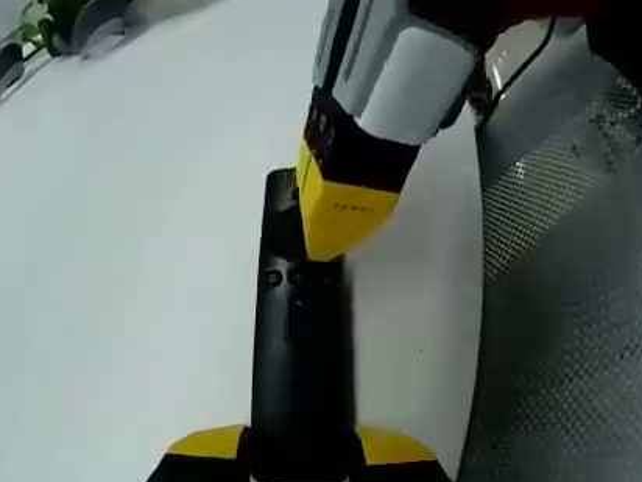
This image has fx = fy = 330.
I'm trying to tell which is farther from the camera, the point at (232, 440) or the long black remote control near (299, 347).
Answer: the long black remote control near (299, 347)
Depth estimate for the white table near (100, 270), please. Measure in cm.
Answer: 15.7 centimeters
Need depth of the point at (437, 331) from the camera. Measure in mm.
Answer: 144 millimeters
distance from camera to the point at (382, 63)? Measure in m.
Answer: 0.067 meters
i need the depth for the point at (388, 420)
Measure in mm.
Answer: 122 millimeters
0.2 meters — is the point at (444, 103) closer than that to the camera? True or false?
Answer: true
